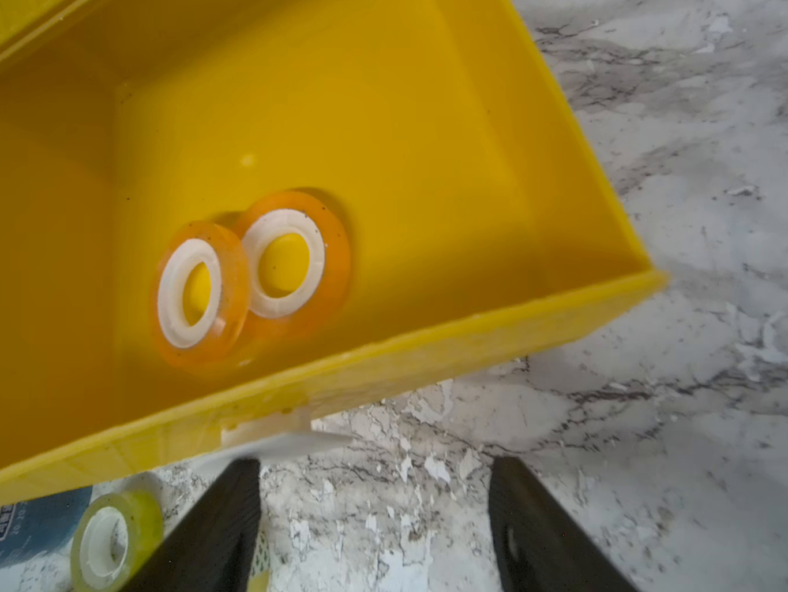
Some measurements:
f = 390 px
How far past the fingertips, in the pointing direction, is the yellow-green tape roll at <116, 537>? about 7.3 centimetres
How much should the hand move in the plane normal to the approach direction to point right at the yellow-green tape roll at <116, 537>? 14.7 centimetres to the left; 15.0 centimetres down
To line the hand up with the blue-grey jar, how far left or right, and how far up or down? 19.0 centimetres to the left; 11.8 centimetres down
